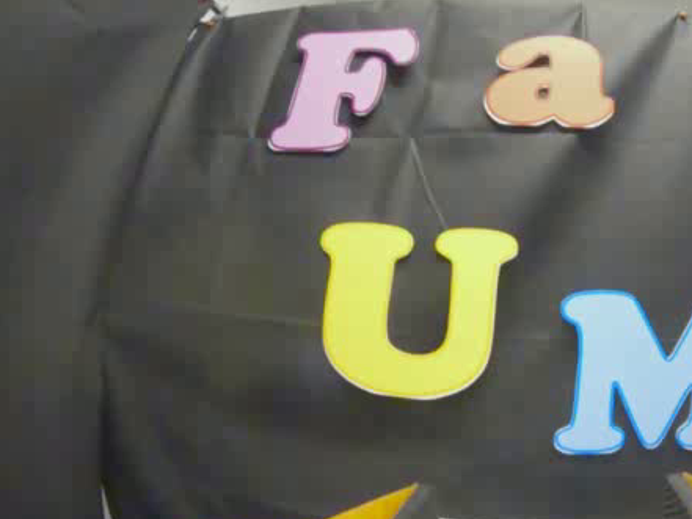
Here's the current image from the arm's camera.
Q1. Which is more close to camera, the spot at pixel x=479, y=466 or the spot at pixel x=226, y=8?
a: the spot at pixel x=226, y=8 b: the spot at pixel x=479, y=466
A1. b

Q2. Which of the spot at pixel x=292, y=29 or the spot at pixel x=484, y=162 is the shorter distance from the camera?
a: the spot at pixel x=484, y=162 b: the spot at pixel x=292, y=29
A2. a

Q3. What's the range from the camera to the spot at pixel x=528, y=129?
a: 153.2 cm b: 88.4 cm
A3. b

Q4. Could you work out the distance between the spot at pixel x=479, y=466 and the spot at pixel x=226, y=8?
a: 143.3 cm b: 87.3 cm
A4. a

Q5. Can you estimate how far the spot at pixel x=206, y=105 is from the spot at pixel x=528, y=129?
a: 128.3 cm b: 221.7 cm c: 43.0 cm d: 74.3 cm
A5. d

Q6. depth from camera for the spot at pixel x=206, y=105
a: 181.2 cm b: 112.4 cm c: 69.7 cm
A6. b

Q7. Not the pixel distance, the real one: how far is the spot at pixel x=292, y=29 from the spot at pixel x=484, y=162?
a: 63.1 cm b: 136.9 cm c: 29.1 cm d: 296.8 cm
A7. a

